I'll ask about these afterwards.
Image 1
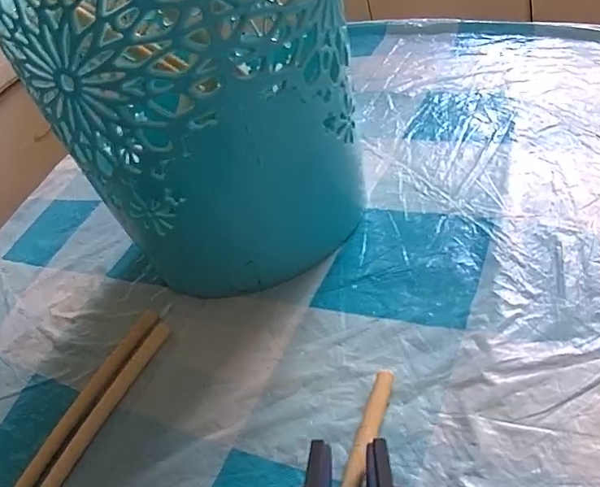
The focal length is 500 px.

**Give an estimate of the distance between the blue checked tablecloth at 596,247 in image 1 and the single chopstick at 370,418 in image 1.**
Around 101 millimeters, point to point.

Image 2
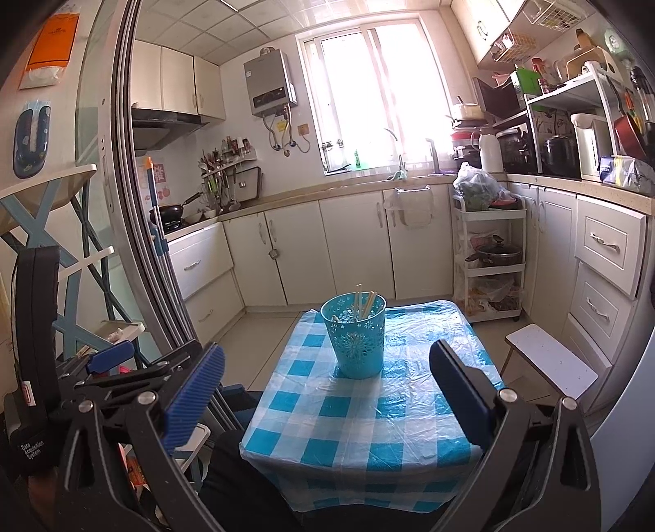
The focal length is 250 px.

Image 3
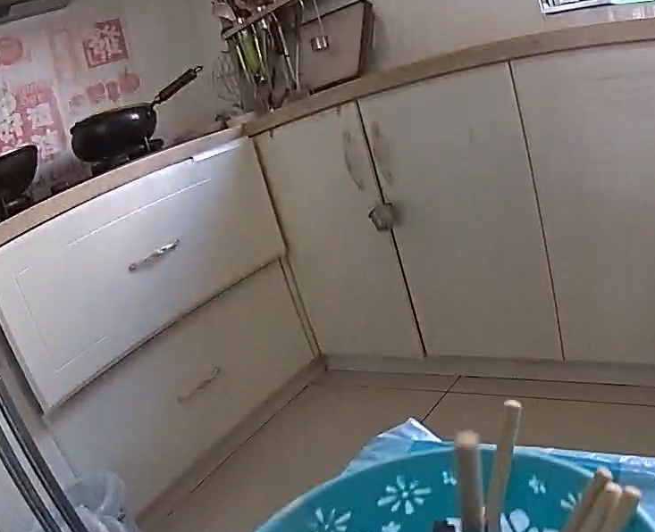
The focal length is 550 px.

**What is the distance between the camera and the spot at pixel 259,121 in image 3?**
Roughly 1403 millimeters from the viewpoint.

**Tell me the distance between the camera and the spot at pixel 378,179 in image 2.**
The spot at pixel 378,179 in image 2 sits about 1707 millimeters away.

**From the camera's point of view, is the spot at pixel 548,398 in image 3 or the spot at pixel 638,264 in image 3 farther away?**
I think the spot at pixel 548,398 in image 3.

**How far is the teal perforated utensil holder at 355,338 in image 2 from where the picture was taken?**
It's roughly 461 millimeters from the lens.

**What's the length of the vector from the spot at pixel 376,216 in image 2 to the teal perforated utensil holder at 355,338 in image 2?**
approx 1017 millimeters

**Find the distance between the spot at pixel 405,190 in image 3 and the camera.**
1216 millimeters or so.

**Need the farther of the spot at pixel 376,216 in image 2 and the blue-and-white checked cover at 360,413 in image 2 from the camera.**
The spot at pixel 376,216 in image 2 is deeper.

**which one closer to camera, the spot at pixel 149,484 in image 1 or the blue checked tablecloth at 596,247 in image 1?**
I'd say the spot at pixel 149,484 in image 1.

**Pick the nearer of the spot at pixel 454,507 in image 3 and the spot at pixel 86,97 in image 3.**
The spot at pixel 454,507 in image 3 is the nearer one.

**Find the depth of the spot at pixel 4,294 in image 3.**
Close to 931 millimeters.

